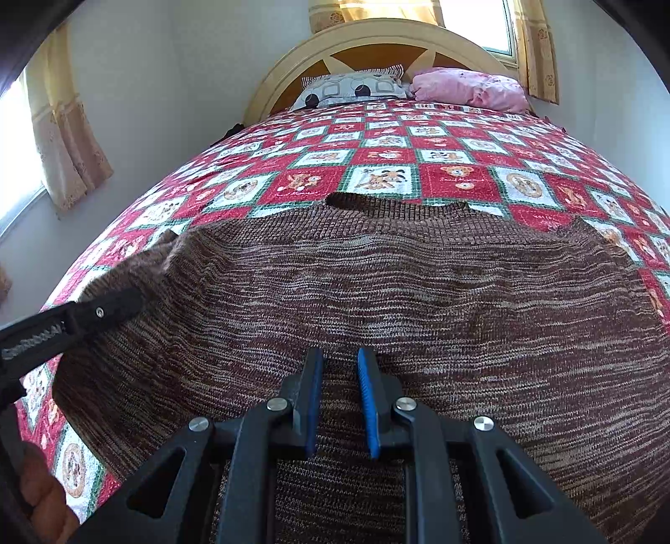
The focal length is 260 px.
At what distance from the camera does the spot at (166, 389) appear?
Close to 12.0cm.
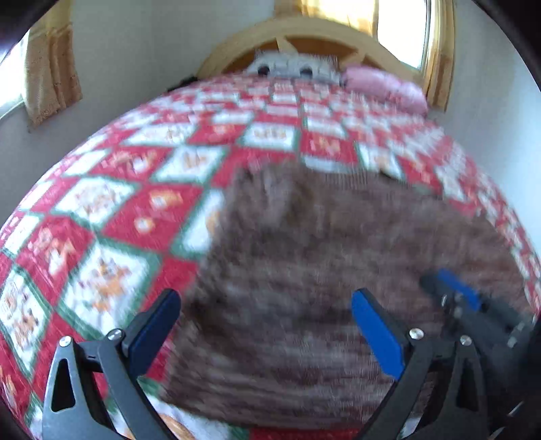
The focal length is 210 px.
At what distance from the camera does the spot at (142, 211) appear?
Close to 19.9cm.
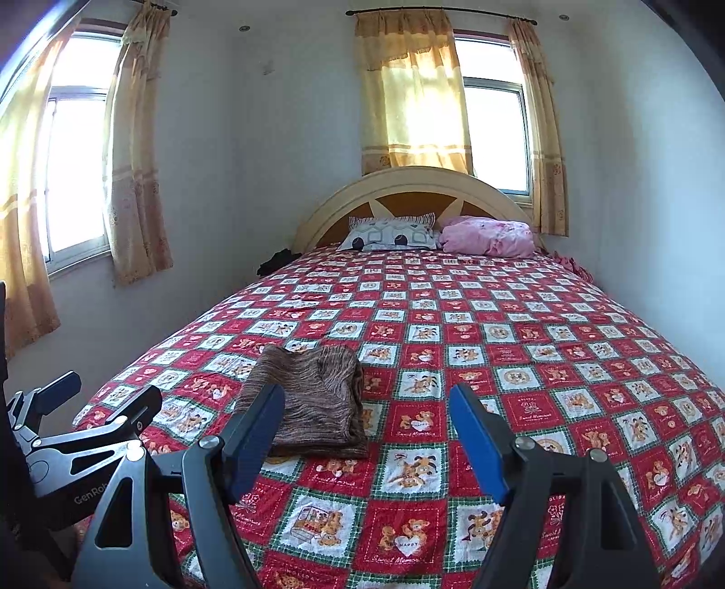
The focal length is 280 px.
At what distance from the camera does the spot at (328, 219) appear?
Close to 199.9cm.
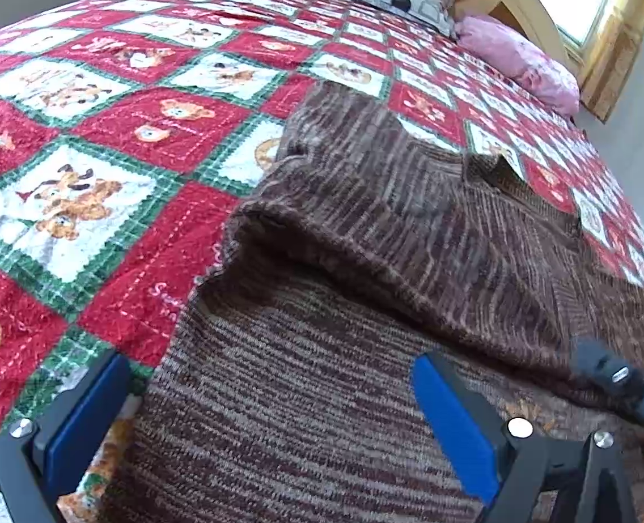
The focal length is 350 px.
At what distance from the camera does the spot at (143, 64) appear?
Close to 24.8cm.
